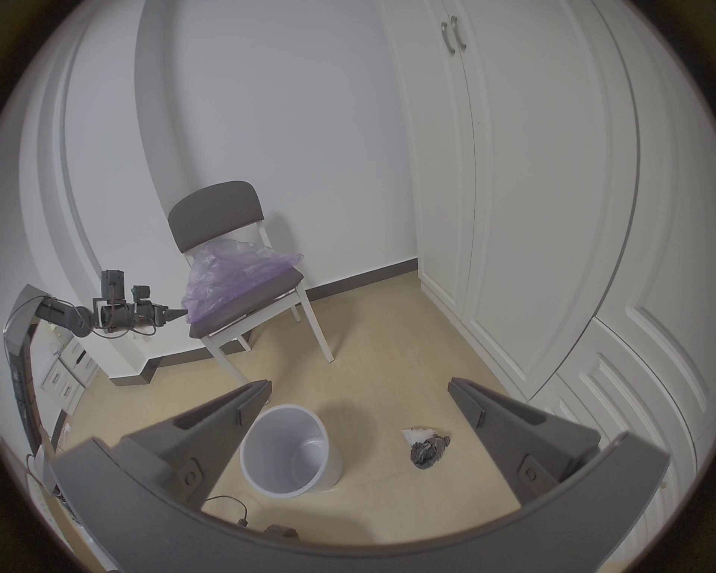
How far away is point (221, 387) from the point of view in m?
0.75

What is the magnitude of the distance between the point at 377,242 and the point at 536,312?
0.90 meters

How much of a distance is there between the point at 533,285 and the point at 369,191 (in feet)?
2.85

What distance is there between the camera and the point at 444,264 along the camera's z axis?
758 millimetres

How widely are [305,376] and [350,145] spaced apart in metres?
1.10

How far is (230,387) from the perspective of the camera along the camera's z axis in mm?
751

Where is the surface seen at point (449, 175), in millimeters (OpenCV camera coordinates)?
(296, -365, 541)

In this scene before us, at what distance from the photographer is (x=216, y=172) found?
72.2 cm

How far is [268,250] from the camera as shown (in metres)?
0.65

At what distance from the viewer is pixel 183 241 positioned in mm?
595

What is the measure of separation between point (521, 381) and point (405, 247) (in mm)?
949

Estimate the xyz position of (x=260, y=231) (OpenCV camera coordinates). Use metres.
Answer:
(-0.441, -0.249, 0.792)

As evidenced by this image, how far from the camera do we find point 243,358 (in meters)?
0.90

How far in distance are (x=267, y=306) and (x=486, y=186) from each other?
711 millimetres

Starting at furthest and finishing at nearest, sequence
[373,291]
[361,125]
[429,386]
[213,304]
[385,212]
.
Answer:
[373,291] → [385,212] → [361,125] → [429,386] → [213,304]

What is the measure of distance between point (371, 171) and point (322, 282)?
0.70 m

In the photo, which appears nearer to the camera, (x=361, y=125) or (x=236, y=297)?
(x=236, y=297)

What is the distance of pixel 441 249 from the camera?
2.464 ft

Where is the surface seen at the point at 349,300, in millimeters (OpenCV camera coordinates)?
(-55, 81, 1161)

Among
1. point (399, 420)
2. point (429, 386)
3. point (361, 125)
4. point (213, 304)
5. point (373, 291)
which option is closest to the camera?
point (213, 304)

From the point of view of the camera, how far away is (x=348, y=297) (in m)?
1.19

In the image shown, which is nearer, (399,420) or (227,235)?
(399,420)

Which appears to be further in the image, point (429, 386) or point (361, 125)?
point (361, 125)
